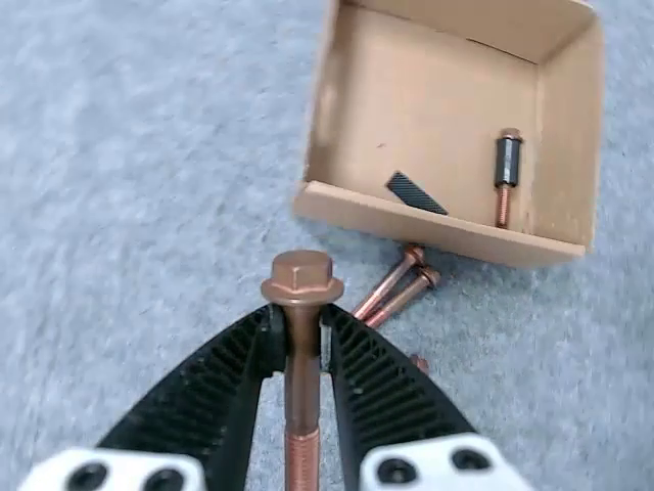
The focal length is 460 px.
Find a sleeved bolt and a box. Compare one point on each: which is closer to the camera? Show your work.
Sleeved bolt: pixel (508, 174), depth ≈ 33.9 cm
Box: pixel (429, 231), depth ≈ 29.4 cm
Compare the depths: 29.4 < 33.9
Closer: box
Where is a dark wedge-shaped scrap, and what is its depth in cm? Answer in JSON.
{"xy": [414, 192], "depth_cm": 33.4}
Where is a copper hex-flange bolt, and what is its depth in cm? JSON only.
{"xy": [300, 278], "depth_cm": 12.8}
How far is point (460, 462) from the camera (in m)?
0.076
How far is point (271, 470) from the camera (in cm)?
28.7
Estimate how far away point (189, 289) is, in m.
0.294
